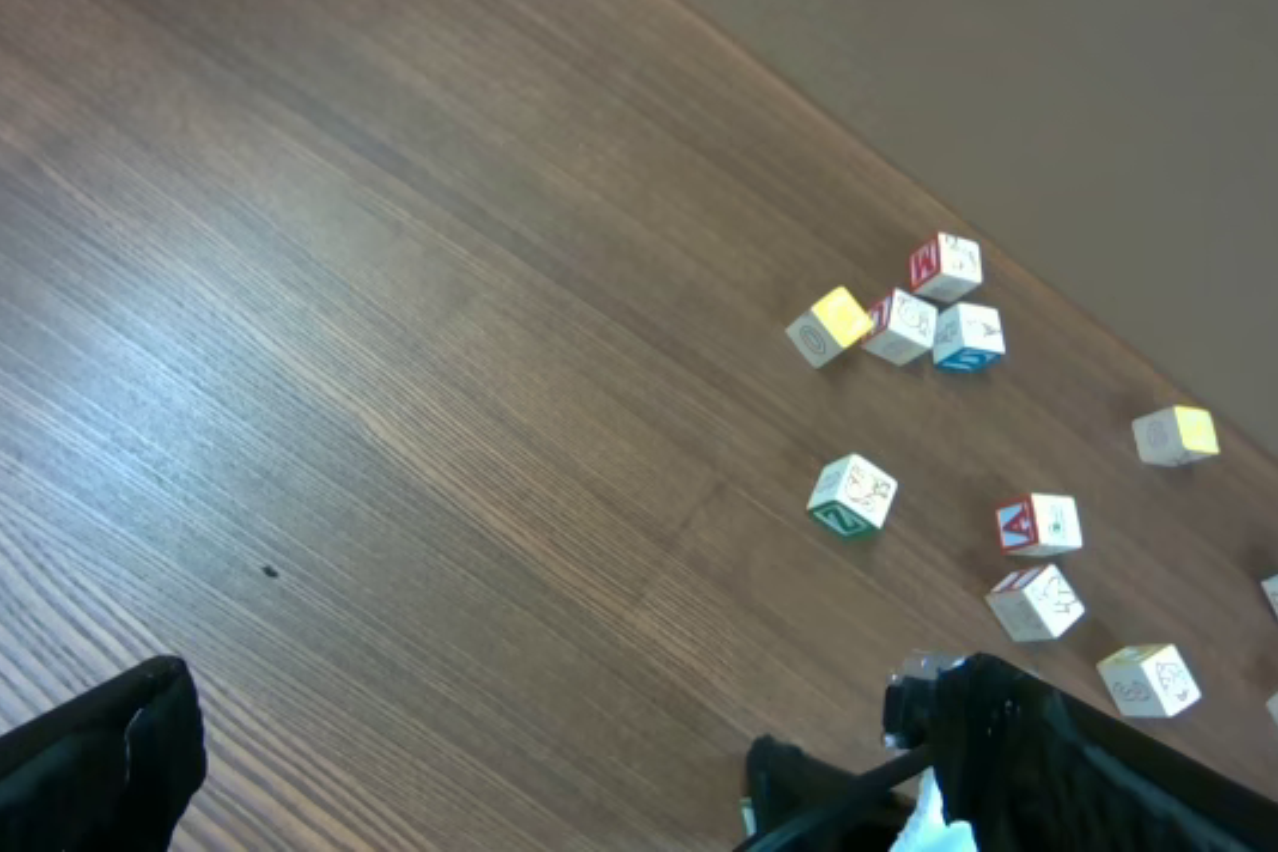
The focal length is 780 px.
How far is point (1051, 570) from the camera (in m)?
0.420
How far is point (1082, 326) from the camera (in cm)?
53.8
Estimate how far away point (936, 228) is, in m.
0.531
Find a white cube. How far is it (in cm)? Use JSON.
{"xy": [1145, 673], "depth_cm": 41.8}
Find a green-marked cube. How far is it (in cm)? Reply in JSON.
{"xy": [857, 489], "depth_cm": 40.4}
